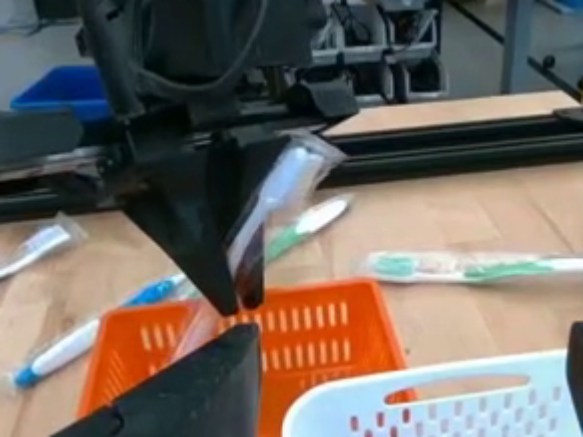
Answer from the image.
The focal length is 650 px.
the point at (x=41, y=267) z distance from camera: 20.1in.
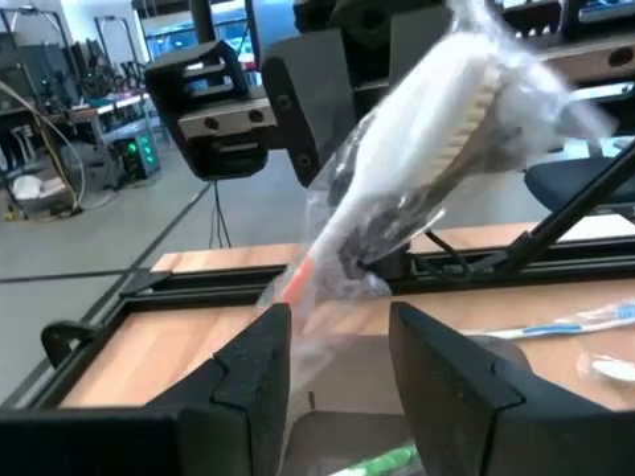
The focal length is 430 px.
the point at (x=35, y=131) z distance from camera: 157.7in.
